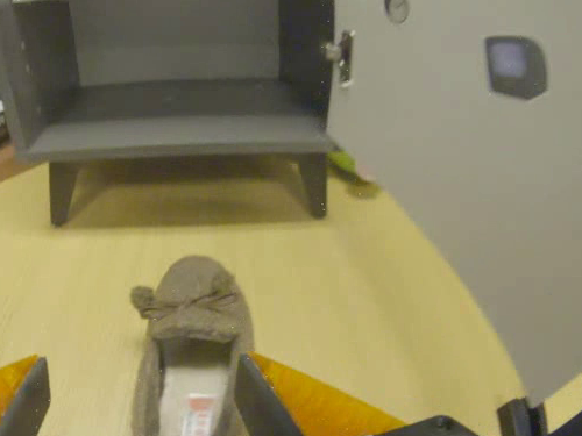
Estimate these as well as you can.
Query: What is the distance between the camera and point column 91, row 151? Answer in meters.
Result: approximately 0.354 m
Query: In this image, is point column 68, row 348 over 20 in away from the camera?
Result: no
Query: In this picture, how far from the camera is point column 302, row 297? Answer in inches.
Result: approximately 15.4 in
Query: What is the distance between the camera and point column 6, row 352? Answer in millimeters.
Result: approximately 244 mm
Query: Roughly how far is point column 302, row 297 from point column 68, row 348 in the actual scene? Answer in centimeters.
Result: approximately 24.0 cm
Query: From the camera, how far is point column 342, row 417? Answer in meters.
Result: approximately 0.101 m
